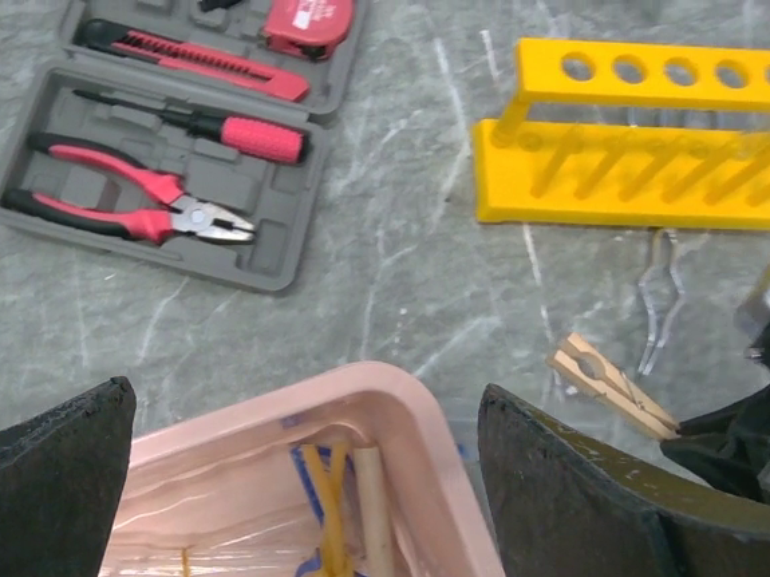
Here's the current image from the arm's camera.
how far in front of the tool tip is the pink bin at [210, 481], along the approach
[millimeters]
66
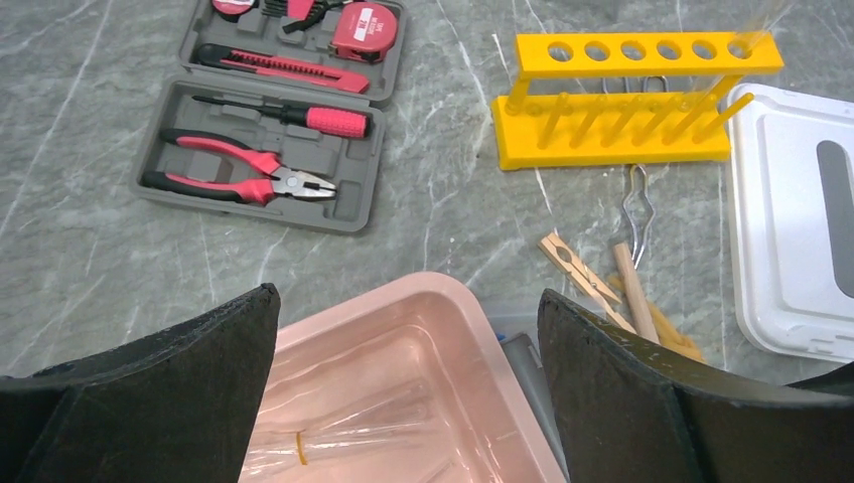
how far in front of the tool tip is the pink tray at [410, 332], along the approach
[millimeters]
84
